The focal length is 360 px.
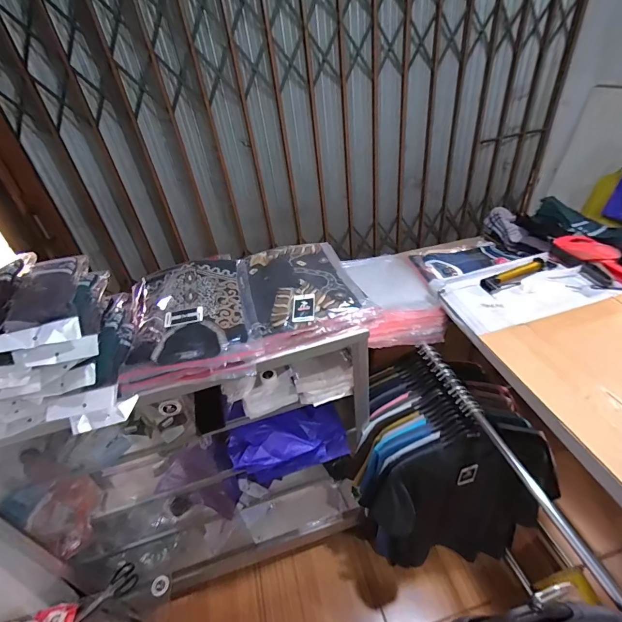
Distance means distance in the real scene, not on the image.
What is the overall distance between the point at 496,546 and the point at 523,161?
204.6 centimetres

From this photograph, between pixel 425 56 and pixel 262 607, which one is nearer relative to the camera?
pixel 262 607

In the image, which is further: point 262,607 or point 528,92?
point 528,92

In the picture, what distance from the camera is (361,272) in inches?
50.27

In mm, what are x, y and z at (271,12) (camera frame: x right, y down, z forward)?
(-162, -1227, 1488)

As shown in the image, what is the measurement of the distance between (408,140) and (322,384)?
1.520 metres

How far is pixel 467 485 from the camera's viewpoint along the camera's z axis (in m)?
1.039

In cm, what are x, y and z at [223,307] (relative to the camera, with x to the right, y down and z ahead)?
(-20.9, -0.7, 86.0)

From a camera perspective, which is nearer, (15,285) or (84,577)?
(15,285)

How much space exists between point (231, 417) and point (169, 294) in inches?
14.37

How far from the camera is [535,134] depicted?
208.1 cm

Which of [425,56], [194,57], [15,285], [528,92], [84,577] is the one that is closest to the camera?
[15,285]

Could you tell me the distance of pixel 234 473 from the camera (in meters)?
1.095

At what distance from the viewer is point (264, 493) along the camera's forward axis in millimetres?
1223

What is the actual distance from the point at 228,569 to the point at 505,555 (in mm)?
1006

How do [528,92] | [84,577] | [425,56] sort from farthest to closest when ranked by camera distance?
1. [528,92]
2. [425,56]
3. [84,577]

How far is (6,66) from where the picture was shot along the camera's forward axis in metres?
1.441

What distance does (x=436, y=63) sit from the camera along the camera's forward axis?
5.613 ft

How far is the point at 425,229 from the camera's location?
7.334 feet

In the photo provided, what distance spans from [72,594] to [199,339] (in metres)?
1.133

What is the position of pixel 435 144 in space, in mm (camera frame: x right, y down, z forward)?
(669, -898, 1949)

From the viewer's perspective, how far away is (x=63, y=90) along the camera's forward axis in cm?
148.5

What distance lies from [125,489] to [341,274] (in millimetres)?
1127
